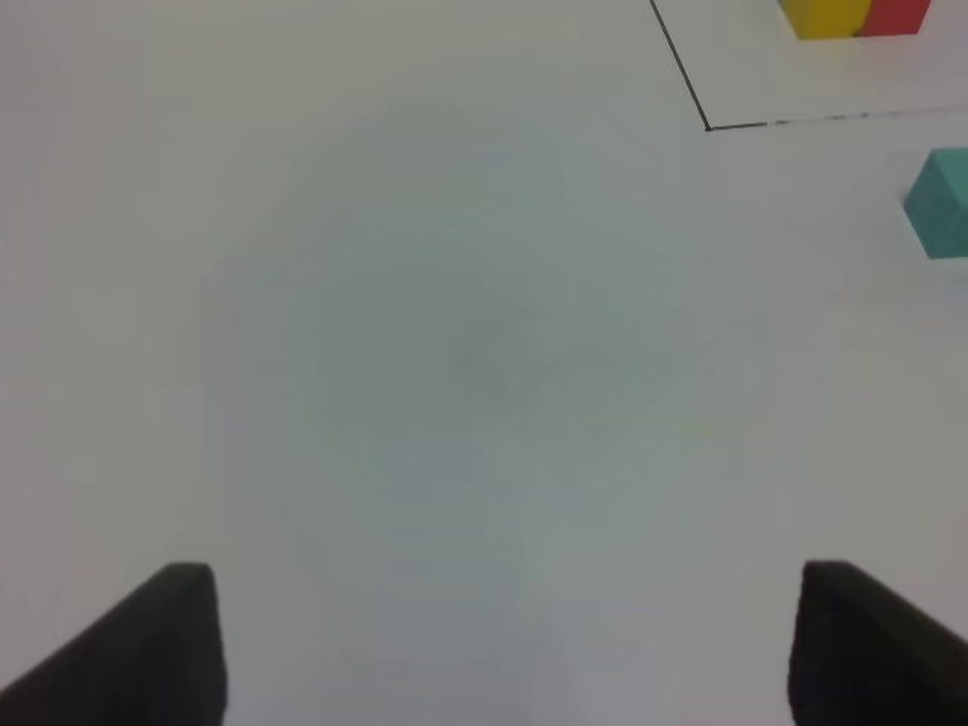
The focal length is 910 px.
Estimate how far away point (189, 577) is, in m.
0.113
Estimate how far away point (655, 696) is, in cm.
33.3
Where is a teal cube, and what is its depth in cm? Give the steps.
Pixel: (941, 201)
Edge pixels: (935, 150), (935, 257)
Apparent span = 257 - 150 = 107 px
Actual span ≈ 5.4 cm
Distance = focal length · actual span / apparent span = 910 · 5.4 / 107 = 45.9 cm
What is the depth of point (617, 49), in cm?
57.4
